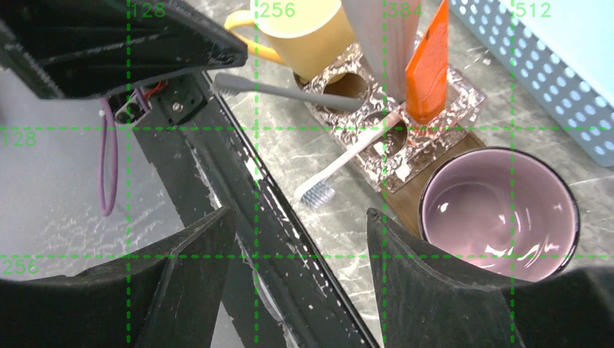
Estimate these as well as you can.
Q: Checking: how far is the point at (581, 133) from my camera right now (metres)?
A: 0.265
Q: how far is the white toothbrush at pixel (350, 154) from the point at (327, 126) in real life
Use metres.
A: 0.033
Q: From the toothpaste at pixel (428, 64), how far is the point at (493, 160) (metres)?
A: 0.083
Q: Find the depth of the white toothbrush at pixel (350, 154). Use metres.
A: 0.240
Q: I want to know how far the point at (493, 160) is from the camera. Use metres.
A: 0.210
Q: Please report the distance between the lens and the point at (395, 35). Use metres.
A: 0.201
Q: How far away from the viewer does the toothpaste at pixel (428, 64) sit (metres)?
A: 0.178
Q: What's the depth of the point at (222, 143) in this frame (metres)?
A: 0.402
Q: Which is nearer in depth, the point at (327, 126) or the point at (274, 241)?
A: point at (327, 126)
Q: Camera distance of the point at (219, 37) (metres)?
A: 0.140
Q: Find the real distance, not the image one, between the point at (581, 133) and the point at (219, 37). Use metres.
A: 0.300
